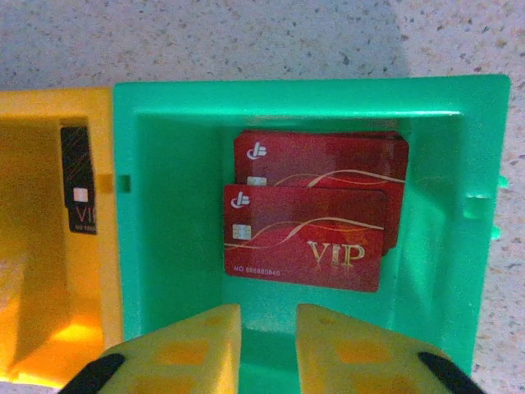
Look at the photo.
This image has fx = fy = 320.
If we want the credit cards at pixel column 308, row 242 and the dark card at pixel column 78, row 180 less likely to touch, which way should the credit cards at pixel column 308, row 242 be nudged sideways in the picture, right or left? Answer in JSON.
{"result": "right"}
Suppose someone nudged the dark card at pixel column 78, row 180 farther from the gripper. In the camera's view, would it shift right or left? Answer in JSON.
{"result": "left"}
